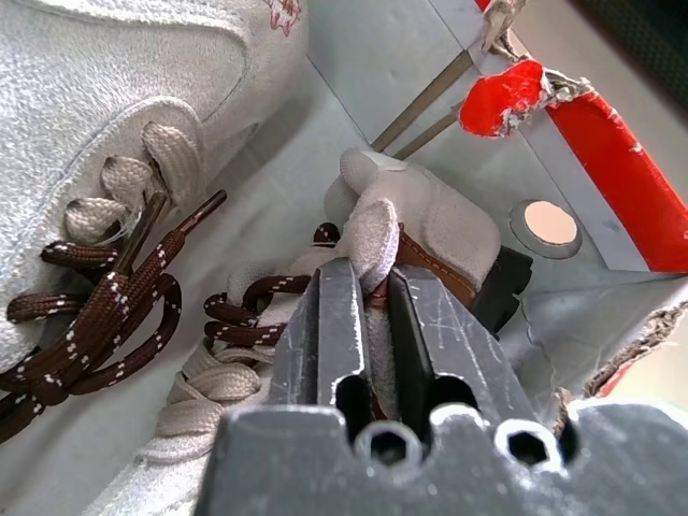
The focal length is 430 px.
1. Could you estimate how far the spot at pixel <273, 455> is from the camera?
From the viewpoint of this photo, the spot at pixel <273, 455> is 47 mm away.
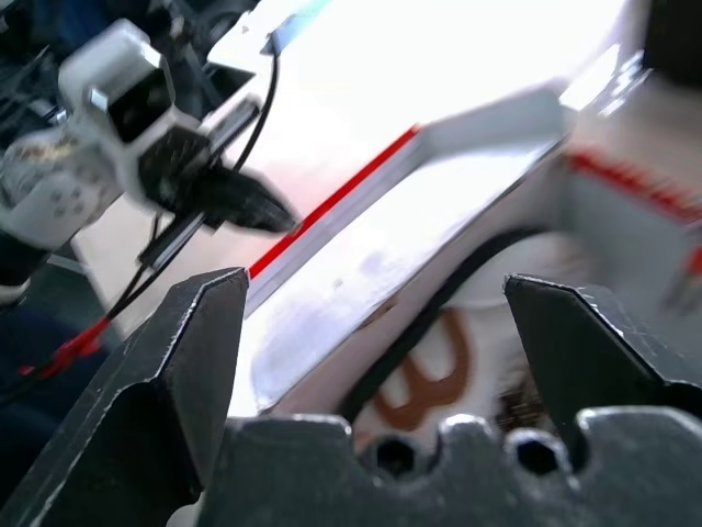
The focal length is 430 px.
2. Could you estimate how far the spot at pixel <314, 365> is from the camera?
From the viewpoint of this photo, the spot at pixel <314, 365> is 167 mm away.
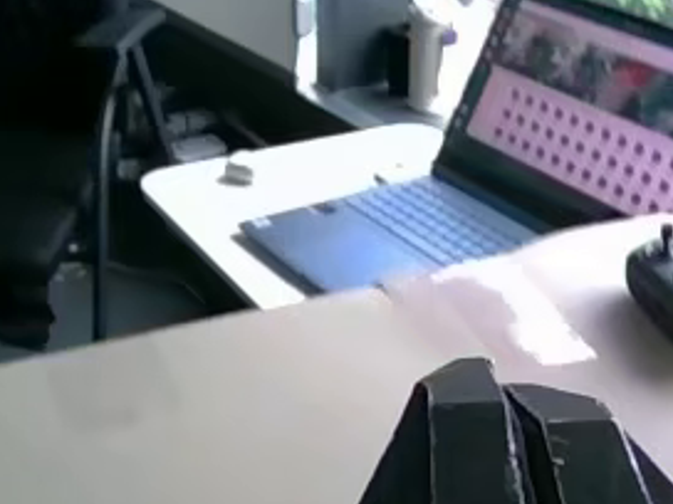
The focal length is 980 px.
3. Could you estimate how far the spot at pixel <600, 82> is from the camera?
From the viewpoint of this photo, the spot at pixel <600, 82> is 864 mm away.
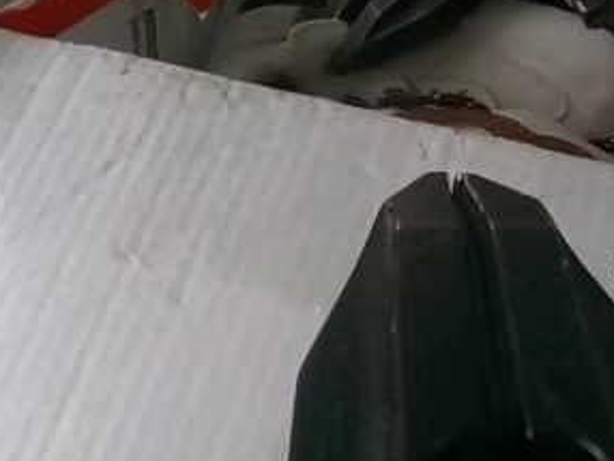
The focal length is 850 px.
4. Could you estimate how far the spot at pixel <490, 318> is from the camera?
From the viewpoint of this photo, the spot at pixel <490, 318> is 68 mm away.
